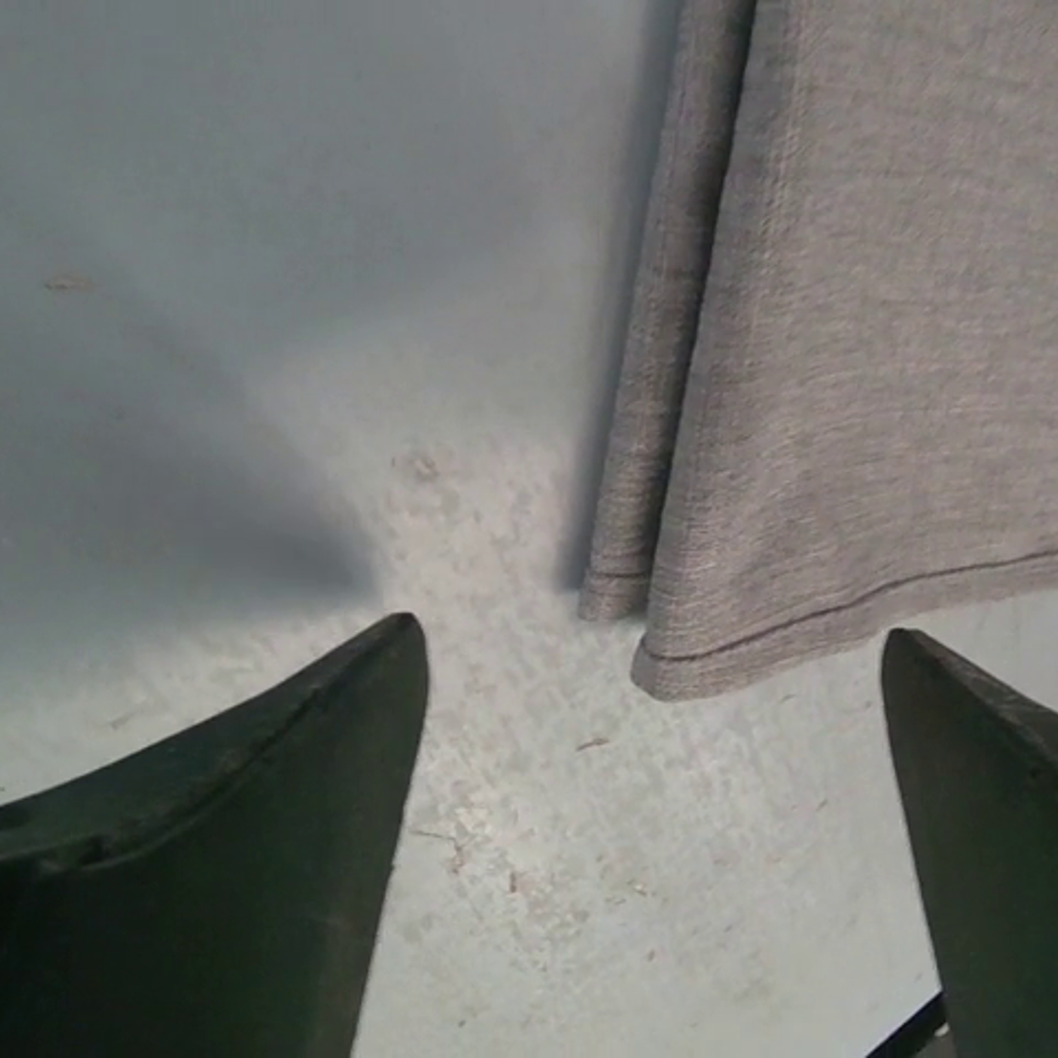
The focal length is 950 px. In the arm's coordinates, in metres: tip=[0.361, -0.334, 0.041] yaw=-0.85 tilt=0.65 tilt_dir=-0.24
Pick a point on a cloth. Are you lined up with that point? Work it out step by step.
Cloth: at (1032, 219)
Going straight down, the gripper lands at: (561, 561)
Offset right in the picture ~ 0.110 m
Offset up in the picture ~ 0.049 m
Picture right, in the arm's axes = (cos(yaw), sin(yaw)) = (cos(-0.85), sin(-0.85)) = (0.660, -0.751)
Picture up, in the arm's axes = (-sin(yaw), cos(yaw)) = (0.751, 0.660)
Move = offset right * picture right + offset up * picture up = 0.110 * (0.660, -0.751) + 0.049 * (0.751, 0.660) = (0.109, -0.050) m
New position = tip + move = (0.361, -0.334) + (0.109, -0.050) = (0.470, -0.384) m
Distance to move = sqrt(0.109**2 + (-0.050)**2) = 0.120 m
Lined up (within 0.02 m)? 0.120 >= 0.02, so no
